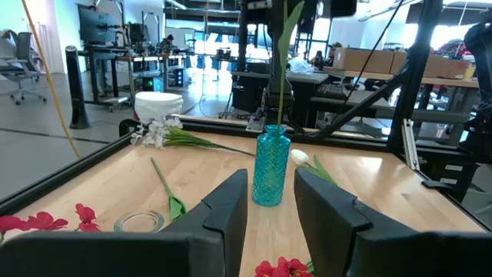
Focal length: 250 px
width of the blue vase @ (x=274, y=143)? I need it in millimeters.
49mm.
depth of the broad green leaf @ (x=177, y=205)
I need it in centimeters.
37.9cm.
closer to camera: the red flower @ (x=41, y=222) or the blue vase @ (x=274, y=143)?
The red flower.
